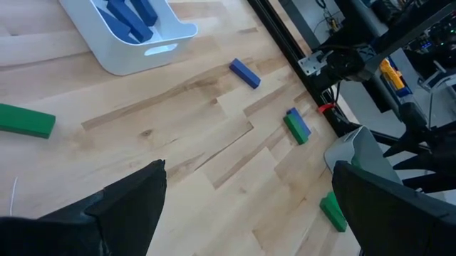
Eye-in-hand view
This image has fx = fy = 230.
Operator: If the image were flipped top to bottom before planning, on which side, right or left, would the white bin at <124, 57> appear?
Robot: Left.
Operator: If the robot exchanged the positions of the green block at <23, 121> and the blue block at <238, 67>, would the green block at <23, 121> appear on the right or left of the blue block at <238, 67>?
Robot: Right.
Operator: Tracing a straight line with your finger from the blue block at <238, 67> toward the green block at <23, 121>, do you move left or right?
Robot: Left.
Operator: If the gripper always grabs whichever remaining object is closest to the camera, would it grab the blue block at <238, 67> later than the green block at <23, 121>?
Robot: Yes.
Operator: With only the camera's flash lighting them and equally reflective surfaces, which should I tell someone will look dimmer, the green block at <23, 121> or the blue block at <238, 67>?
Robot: The blue block.
